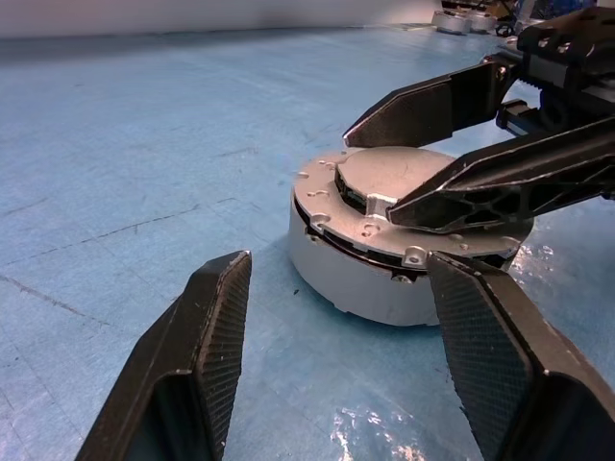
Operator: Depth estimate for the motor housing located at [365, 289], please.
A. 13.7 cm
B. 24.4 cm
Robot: A
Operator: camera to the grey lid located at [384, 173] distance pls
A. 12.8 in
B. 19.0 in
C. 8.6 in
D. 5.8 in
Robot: D
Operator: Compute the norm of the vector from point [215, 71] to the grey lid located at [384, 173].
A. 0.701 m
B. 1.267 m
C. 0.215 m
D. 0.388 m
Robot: D
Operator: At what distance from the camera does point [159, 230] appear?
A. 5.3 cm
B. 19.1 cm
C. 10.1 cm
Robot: B
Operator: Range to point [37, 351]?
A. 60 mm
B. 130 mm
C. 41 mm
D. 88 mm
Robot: B
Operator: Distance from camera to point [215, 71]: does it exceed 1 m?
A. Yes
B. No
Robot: B
